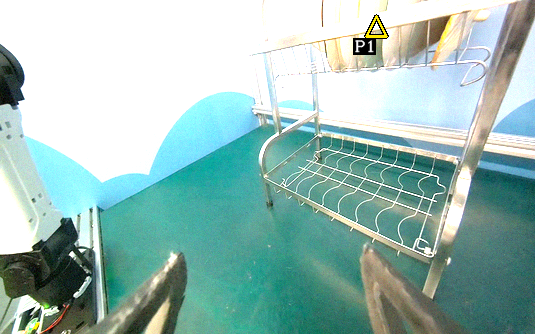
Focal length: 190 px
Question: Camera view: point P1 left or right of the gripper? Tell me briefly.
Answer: Right, I think.

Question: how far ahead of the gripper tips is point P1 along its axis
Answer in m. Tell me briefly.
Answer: Roughly 0.139 m.

